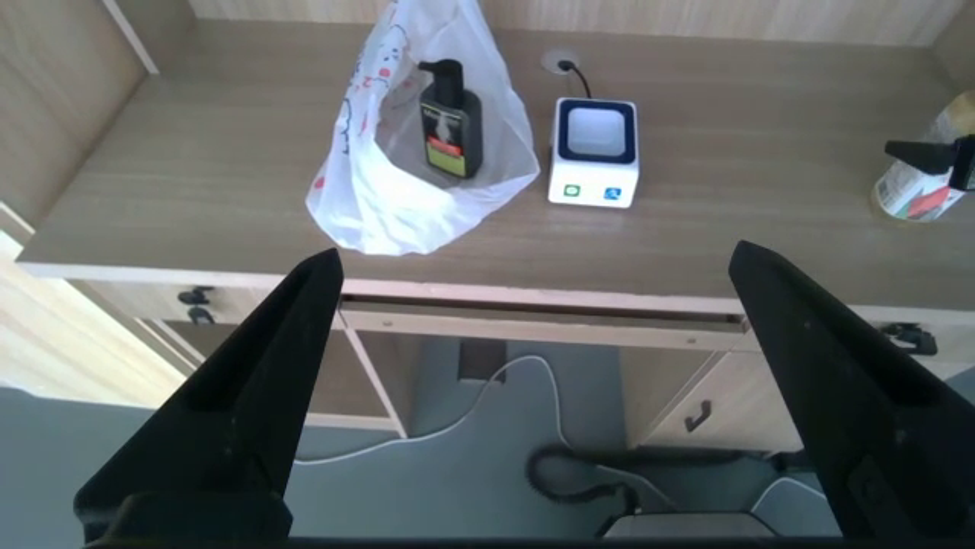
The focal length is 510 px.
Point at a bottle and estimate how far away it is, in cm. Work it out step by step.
Location: (448, 101)
Edge pixels: (448, 59), (454, 174)
Apparent size = √((454 - 448)² + (174 - 59)²) = 115 px
True size ≈ 12.8 cm
Distance = focal length · true size / apparent size = 510 · 12.8 / 115 = 56.8 cm
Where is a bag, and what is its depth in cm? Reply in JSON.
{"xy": [390, 206], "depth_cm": 47.1}
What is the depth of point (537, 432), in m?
1.14
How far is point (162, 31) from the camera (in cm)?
71.5
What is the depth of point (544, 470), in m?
1.09
